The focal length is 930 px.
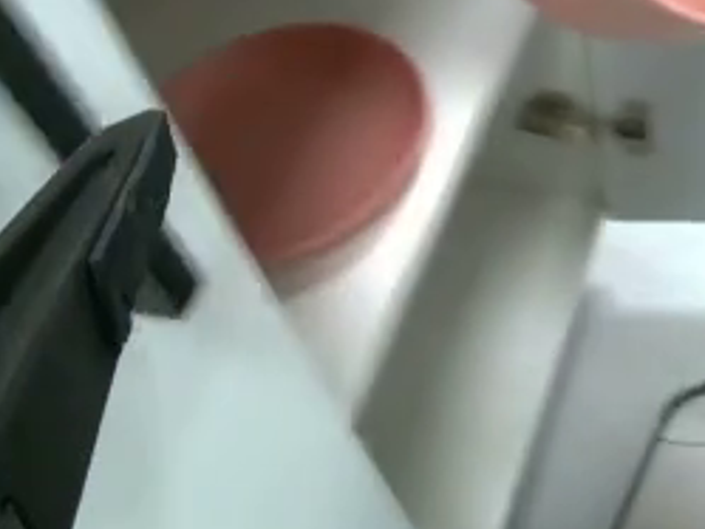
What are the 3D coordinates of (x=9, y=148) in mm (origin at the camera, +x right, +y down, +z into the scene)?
(-65, -23, 187)

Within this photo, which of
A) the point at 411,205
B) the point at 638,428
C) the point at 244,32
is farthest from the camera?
the point at 638,428

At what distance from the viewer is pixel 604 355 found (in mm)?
805

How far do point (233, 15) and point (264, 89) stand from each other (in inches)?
4.76

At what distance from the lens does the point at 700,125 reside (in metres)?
0.64

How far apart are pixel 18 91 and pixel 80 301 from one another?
0.265 ft

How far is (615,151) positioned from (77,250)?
0.62 metres

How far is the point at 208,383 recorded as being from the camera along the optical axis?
0.852 ft

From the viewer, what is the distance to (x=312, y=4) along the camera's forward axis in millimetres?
576

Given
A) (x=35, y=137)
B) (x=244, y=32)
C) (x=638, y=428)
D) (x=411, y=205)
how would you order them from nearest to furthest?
1. (x=35, y=137)
2. (x=411, y=205)
3. (x=244, y=32)
4. (x=638, y=428)

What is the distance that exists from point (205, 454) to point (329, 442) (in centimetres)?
7.9

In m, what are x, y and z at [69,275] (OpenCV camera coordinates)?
(-0.029, 0.001, 0.101)

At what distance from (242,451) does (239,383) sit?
2.1cm

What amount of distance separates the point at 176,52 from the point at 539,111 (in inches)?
10.29

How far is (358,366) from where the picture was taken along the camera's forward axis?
40.4 centimetres

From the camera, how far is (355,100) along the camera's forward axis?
0.48m

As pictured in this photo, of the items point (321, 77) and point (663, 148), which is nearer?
point (321, 77)

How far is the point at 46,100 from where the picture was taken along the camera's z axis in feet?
0.57

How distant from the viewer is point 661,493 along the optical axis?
558 mm

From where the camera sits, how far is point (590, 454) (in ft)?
2.47

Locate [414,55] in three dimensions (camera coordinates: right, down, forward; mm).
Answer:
(37, -120, 526)

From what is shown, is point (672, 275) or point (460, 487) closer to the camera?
point (460, 487)

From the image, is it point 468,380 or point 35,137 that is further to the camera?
point 468,380
